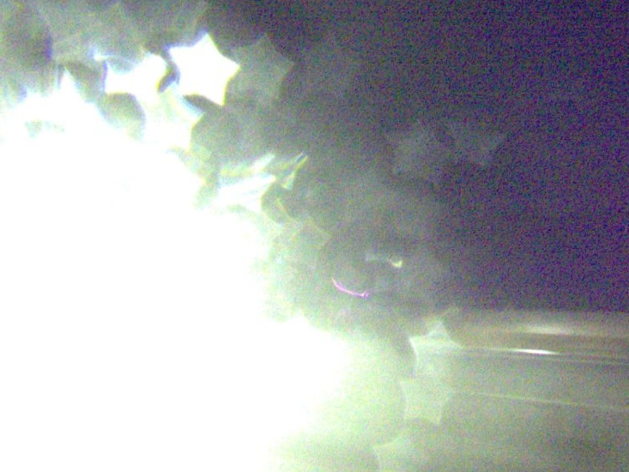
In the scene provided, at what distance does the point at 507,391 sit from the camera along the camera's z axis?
1034 cm

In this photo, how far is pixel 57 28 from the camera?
1.48 m

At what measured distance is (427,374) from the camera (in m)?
12.8

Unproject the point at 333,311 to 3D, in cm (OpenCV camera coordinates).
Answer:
(49, 173, 2005)

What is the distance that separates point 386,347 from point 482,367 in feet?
16.2

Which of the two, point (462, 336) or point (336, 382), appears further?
point (462, 336)

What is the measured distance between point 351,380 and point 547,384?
9.35ft

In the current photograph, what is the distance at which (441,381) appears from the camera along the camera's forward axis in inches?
463

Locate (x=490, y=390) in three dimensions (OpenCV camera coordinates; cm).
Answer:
(227, 193, 1077)

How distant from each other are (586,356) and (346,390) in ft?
17.3

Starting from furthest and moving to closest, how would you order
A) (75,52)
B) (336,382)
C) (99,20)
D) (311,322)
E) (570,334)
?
(311,322) > (570,334) > (336,382) > (99,20) > (75,52)

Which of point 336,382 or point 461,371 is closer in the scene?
point 336,382

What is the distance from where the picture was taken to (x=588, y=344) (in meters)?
14.5

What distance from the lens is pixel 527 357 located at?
1477cm

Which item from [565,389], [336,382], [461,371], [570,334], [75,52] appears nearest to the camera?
[75,52]

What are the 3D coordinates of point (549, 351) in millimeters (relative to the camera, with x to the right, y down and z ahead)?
(4253, 2026, 14979)

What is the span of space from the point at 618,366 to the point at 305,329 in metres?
9.14

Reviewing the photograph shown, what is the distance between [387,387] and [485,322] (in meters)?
5.60

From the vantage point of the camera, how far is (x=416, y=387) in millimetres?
11155

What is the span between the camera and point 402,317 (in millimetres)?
18231

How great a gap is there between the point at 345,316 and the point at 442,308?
2808 mm

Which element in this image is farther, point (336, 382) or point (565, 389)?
point (336, 382)

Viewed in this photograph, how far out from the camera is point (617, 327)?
14173mm
